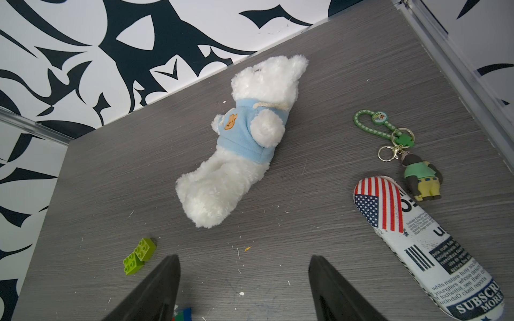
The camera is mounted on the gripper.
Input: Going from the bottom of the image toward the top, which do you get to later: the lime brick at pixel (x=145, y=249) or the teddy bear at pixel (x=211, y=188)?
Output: the teddy bear
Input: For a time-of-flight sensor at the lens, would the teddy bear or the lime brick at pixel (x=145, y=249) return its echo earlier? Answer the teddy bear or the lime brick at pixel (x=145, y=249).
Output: the teddy bear
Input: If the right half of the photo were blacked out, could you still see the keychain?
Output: no
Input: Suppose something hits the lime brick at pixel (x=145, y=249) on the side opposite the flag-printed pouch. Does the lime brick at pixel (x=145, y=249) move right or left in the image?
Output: right
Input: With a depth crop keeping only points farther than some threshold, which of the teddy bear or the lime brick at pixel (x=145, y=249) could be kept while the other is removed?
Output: the lime brick
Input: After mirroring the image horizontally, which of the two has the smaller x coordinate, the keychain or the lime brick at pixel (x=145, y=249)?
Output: the keychain
